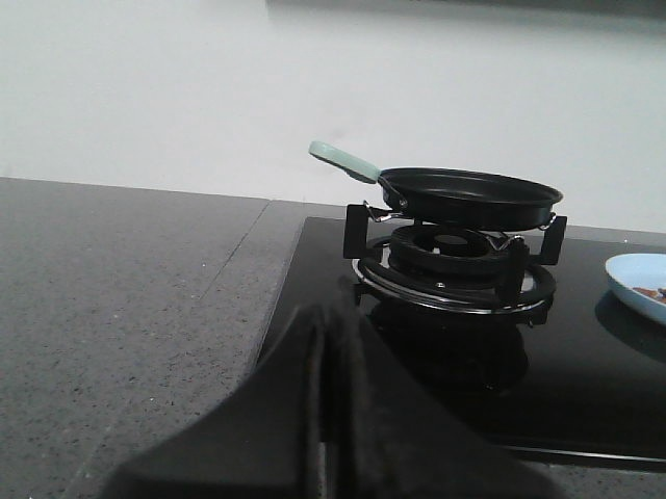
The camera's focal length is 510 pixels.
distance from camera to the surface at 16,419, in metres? The depth is 0.252 m.
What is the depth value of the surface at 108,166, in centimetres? The camera is 73.5 cm from the surface at 108,166.
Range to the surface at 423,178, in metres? 0.529 m, roughly.
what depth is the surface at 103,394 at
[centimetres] Close to 27.6 cm.
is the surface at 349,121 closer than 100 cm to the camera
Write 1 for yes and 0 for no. 1
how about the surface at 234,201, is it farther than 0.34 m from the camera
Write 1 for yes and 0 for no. 1
